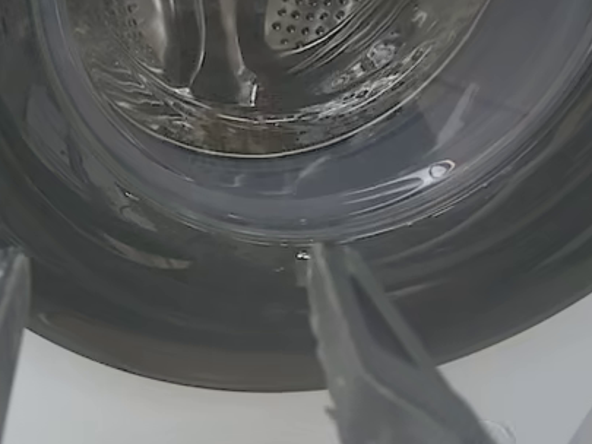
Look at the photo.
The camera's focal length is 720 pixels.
depth to point (556, 357) (inches) = 23.5
point (46, 139) vs point (535, 276) farther = point (535, 276)
deeper object, point (193, 272) vs point (589, 336) = point (589, 336)
point (208, 46) depth from viewpoint (inches) = 16.9
depth at point (526, 291) (inches) = 18.8
